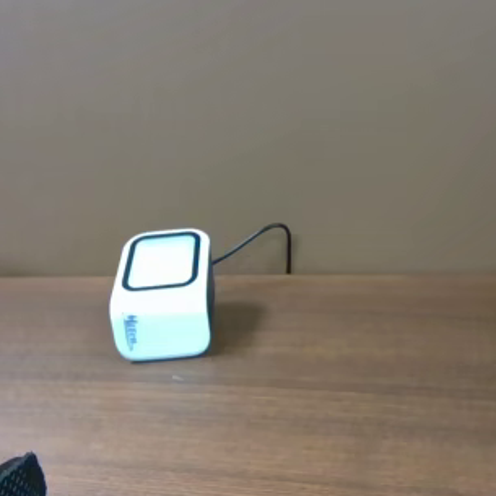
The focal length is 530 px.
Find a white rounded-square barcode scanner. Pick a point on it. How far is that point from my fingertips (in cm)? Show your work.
Where the fingertips would meet: pixel (296, 484), depth ≈ 9.5 cm
White rounded-square barcode scanner: pixel (163, 295), depth ≈ 48.1 cm
Forward = object depth - fingertip depth = 48.1 - 9.5 = 38.6 cm
Right of the fingertips ≈ -12.2 cm
Down from the fingertips ≈ -3.1 cm
Straight-line distance = √(forward² + right² + down²) = √(38.6² + (-12.2)² + (-3.1)²) = 40.6 cm
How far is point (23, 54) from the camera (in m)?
0.587
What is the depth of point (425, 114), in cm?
54.2
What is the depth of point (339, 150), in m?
0.574
